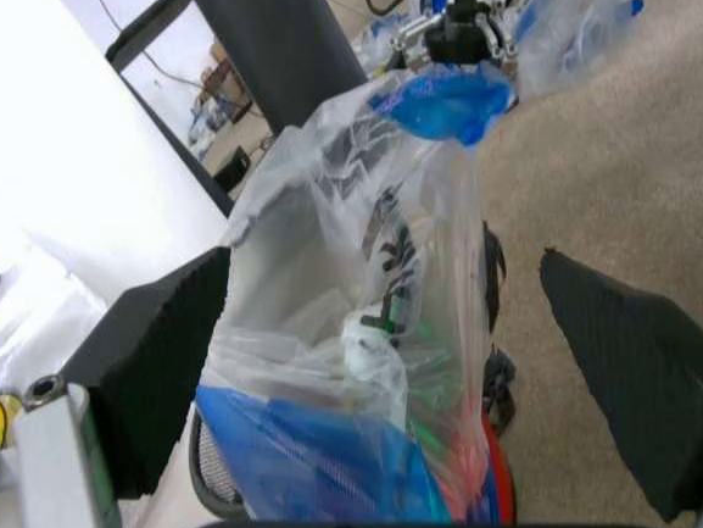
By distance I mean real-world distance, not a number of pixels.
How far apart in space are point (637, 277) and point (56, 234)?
73.3 centimetres

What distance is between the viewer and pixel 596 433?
40.8 cm

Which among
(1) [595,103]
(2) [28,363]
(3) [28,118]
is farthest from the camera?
(1) [595,103]

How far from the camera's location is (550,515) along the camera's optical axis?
394mm

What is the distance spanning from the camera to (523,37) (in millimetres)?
776

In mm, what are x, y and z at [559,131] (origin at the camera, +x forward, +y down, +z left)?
(699, -176, -370)

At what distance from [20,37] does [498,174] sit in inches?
30.36

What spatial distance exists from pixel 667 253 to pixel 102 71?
2.815 ft

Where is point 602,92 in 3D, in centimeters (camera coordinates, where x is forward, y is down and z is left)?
(69.5, -22.7, -44.3)

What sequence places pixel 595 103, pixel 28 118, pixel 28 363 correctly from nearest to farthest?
pixel 28 363 → pixel 28 118 → pixel 595 103

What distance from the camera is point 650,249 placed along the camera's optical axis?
1.598ft

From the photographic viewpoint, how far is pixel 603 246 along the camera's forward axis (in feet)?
1.719

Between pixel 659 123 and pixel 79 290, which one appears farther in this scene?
pixel 659 123

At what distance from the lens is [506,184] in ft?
2.297

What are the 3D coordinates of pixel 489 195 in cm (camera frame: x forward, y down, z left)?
(71.1, -9.1, -24.8)

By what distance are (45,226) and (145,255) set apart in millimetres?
138

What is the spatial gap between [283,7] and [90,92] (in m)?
0.351

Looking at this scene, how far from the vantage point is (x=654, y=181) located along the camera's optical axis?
53.8 centimetres

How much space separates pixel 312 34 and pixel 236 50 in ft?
0.493

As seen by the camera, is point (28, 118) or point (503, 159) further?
point (503, 159)

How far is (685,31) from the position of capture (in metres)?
0.665

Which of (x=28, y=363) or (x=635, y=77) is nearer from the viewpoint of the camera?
(x=28, y=363)

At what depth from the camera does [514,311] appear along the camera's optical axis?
545 mm
